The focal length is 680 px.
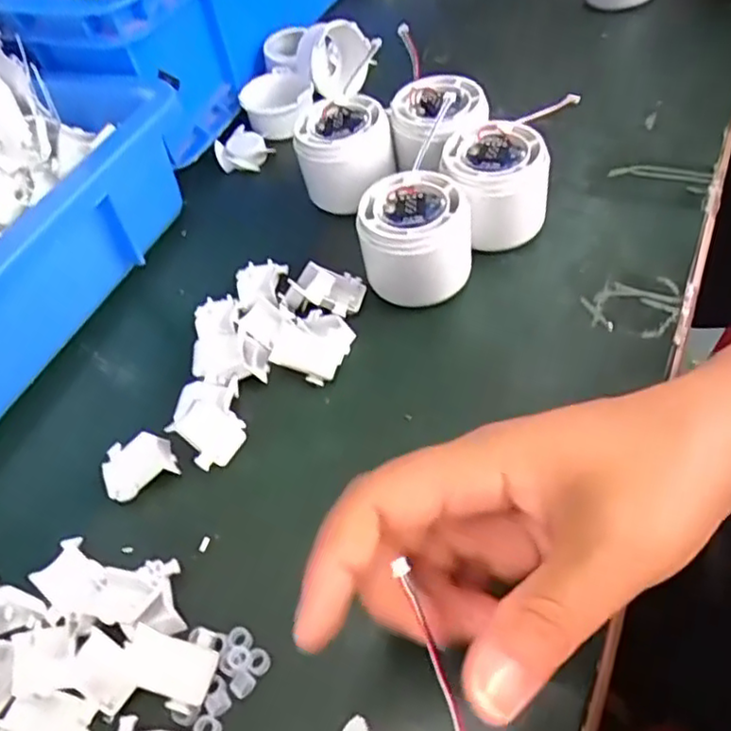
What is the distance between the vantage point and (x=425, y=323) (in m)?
0.37

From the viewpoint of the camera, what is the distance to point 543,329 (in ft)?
1.17

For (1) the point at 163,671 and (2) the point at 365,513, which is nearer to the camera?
(2) the point at 365,513

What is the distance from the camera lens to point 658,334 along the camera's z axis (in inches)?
13.00

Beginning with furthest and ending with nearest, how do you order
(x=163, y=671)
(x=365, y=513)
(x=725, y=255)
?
(x=725, y=255) → (x=163, y=671) → (x=365, y=513)

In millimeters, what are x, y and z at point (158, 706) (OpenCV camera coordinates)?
(-78, 128, 254)

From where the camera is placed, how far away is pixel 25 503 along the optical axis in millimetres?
326

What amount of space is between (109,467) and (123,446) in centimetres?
1.2

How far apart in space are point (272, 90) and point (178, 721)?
41.5cm

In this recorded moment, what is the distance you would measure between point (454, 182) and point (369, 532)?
214 mm

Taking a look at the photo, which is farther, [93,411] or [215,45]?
[215,45]

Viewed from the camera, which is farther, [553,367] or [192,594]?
[553,367]

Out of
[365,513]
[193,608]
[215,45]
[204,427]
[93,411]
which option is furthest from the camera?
[215,45]

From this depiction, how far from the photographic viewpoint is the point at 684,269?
1.178 feet

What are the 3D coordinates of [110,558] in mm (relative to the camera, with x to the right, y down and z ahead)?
(-114, 86, 303)

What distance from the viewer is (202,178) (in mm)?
467

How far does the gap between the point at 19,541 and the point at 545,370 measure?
26.9 cm

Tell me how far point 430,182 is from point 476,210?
2.8 cm

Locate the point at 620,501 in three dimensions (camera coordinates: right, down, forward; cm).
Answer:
(7.2, 3.8, 19.2)

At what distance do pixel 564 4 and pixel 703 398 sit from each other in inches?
17.87

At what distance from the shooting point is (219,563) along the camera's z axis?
298 millimetres

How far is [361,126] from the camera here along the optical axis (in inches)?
15.65

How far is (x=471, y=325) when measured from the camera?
36.6cm
